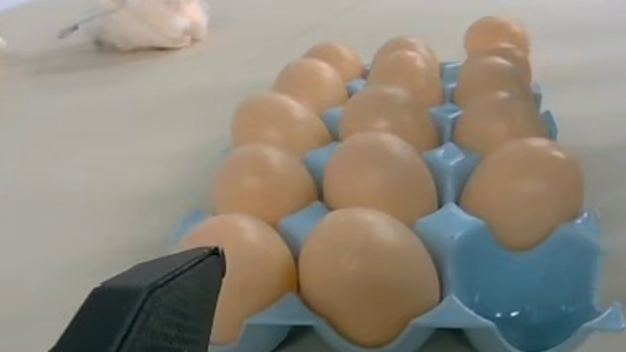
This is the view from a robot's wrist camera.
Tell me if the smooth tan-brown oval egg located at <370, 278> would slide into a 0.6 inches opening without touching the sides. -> no
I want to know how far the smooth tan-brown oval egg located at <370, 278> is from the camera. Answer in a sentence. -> Its depth is about 5.9 inches.
